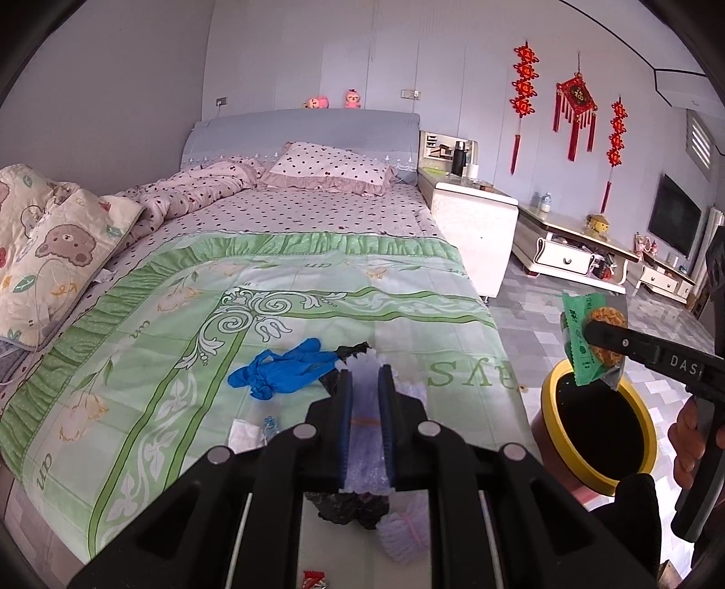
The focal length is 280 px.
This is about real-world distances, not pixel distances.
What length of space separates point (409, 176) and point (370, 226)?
3.626 feet

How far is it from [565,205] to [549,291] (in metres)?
1.17

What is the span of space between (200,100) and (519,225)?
315.5 cm

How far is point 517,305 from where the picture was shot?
150.5 cm

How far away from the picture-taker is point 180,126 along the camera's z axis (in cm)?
165.2

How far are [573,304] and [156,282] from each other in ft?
2.65

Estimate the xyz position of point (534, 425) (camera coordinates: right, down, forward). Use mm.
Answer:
(263, 179, 341)

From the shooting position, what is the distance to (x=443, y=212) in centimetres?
122.9

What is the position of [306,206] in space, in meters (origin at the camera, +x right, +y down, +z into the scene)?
(-0.272, -0.493, 1.261)

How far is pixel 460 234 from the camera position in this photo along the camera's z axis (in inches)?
49.99

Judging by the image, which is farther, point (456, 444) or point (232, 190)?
point (232, 190)

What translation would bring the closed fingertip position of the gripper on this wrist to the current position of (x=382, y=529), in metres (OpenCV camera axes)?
(0.018, 0.157, 0.055)

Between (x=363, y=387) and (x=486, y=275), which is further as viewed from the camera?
(x=486, y=275)

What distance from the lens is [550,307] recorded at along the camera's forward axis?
5.001 ft

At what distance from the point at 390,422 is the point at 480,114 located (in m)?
2.59

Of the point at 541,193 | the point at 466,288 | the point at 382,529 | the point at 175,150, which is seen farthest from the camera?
the point at 541,193

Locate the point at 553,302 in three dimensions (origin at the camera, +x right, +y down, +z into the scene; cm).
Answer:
(130.4, -4.1, 158.4)

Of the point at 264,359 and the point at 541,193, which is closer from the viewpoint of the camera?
the point at 264,359

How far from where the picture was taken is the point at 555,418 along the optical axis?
0.28 m

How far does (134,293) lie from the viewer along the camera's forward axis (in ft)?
1.70

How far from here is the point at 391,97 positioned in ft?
5.90

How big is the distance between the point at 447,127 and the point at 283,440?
2.51 m

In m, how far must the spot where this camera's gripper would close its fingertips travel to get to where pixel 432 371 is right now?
0.29

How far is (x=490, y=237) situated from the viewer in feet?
4.14

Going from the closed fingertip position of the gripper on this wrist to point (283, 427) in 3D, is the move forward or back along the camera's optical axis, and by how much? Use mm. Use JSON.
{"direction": "forward", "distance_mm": 177}

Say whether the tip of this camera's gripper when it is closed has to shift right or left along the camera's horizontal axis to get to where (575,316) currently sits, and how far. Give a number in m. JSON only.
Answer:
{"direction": "right", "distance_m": 0.169}

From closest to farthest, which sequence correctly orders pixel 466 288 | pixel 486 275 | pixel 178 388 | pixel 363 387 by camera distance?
pixel 363 387 → pixel 178 388 → pixel 466 288 → pixel 486 275
